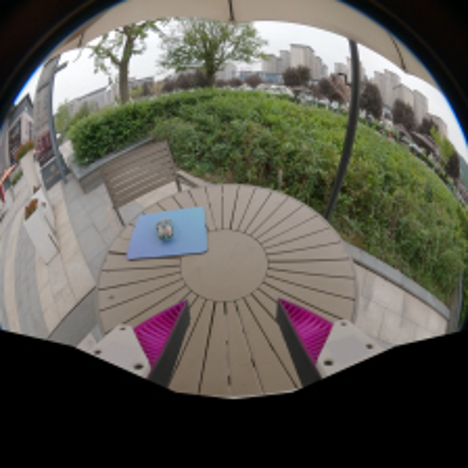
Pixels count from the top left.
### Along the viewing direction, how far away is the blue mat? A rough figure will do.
Maybe 56 centimetres.

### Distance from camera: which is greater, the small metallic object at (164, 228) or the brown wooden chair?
The brown wooden chair is the more distant one.

